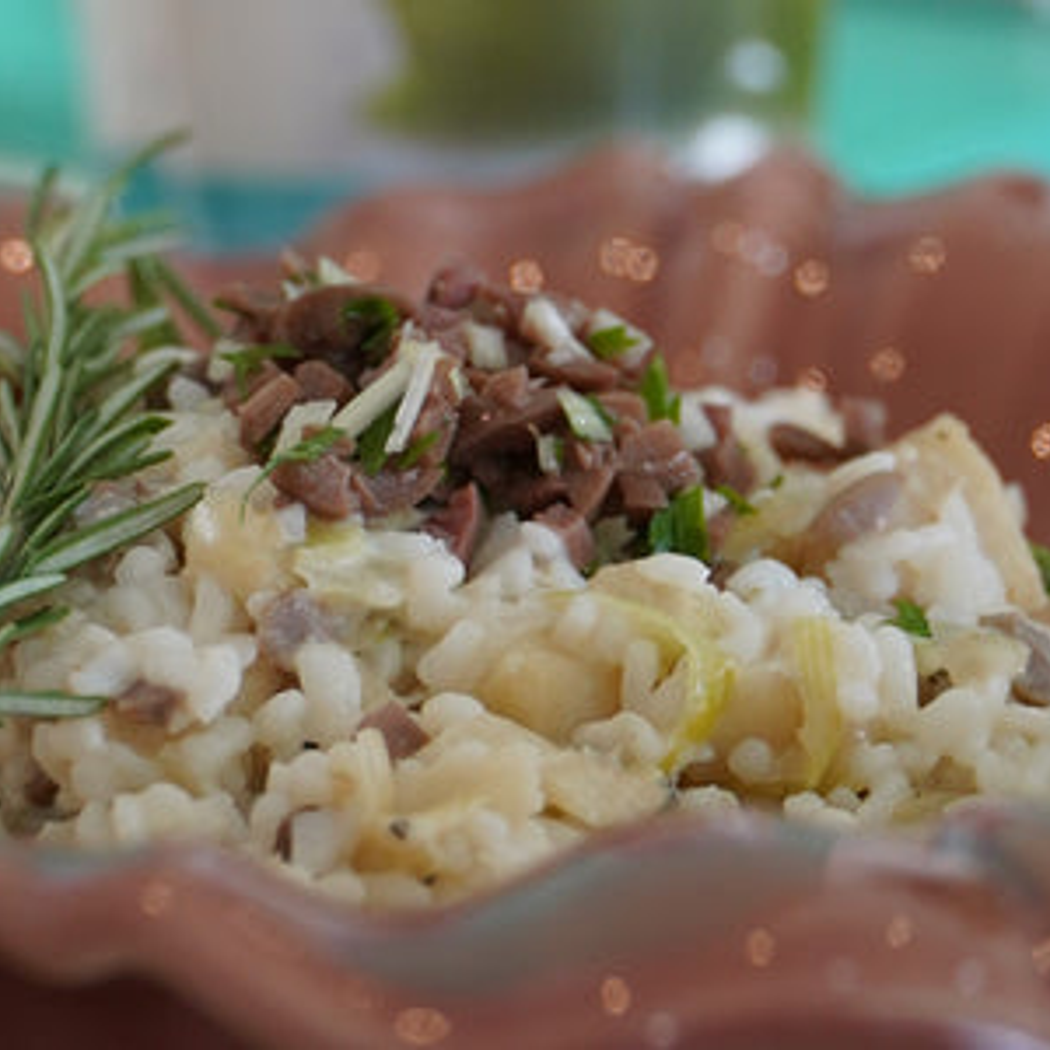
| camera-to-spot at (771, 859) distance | 326 millimetres |
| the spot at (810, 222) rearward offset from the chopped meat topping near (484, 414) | 134 millimetres |
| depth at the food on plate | 398 millimetres |
